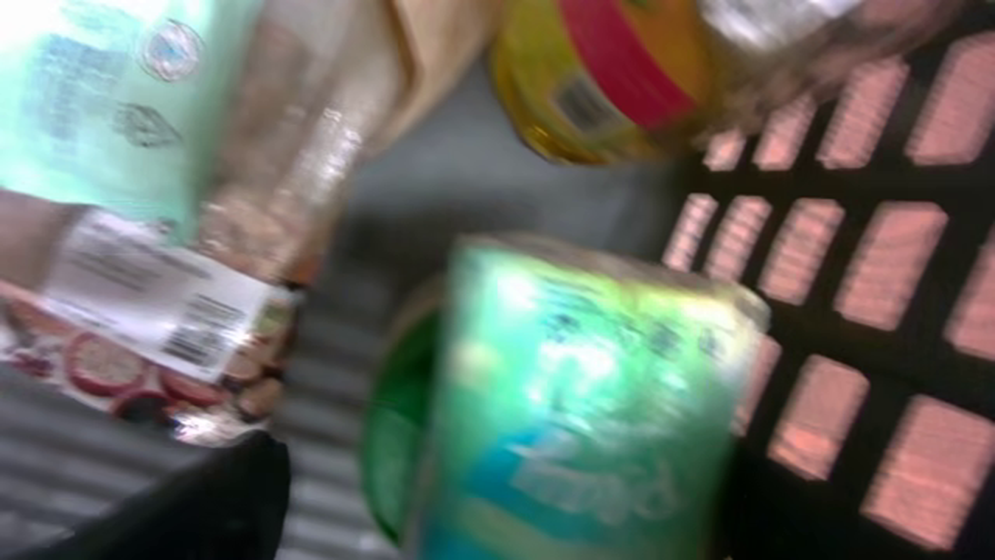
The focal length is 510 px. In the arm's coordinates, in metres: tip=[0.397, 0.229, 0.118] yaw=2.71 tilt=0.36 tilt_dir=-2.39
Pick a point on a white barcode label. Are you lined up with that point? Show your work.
White barcode label: at (132, 288)
Where the gripper would land: (493, 459)
Gap right in the image ≈ -0.089 m
Gap up in the image ≈ 0.026 m
Image right, in the arm's axes = (cos(yaw), sin(yaw)) = (cos(2.71), sin(2.71)) = (-0.908, 0.418)
Image up, in the arm's axes = (-sin(yaw), cos(yaw)) = (-0.418, -0.908)
Move = gap right · image right + gap up · image up = -0.089 · (-0.908, 0.418) + 0.026 · (-0.418, -0.908) = (0.070, -0.061) m
Target = tip + move = (0.397, 0.229) + (0.070, -0.061) = (0.467, 0.168) m
Length of the move = √(0.070² + (-0.061)²) = 0.093 m
Lined up (within 0.02 m)? 0.093 ≥ 0.02, so no
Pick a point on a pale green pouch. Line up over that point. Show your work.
Pale green pouch: at (122, 67)
Where the gripper would land: (493, 459)
Gap right in the image ≈ -0.076 m
Gap up in the image ≈ 0.076 m
Image right, in the arm's axes = (cos(yaw), sin(yaw)) = (cos(2.71), sin(2.71)) = (-0.908, 0.418)
Image up, in the arm's axes = (-sin(yaw), cos(yaw)) = (-0.418, -0.908)
Move = gap right · image right + gap up · image up = -0.076 · (-0.908, 0.418) + 0.076 · (-0.418, -0.908) = (0.037, -0.101) m
Target = tip + move = (0.397, 0.229) + (0.037, -0.101) = (0.434, 0.128) m
Length of the move = √(0.037² + (-0.101)²) = 0.108 m
Lined up already (within 0.02 m)? 0.108 ≥ 0.02, so no
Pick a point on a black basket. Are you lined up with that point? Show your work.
Black basket: at (865, 484)
Where the gripper would land: (493, 459)
Gap right in the image ≈ 0.067 m
Gap up in the image ≈ -0.002 m
Image right, in the arm's axes = (cos(yaw), sin(yaw)) = (cos(2.71), sin(2.71)) = (-0.908, 0.418)
Image up, in the arm's axes = (-sin(yaw), cos(yaw)) = (-0.418, -0.908)
Move = gap right · image right + gap up · image up = 0.067 · (-0.908, 0.418) + (-0.002) · (-0.418, -0.908) = (-0.060, 0.030) m
Target = tip + move = (0.397, 0.229) + (-0.060, 0.030) = (0.337, 0.259) m
Length of the move = √((-0.060)² + 0.030²) = 0.067 m
Lined up (within 0.02 m)? 0.067 ≥ 0.02, so no
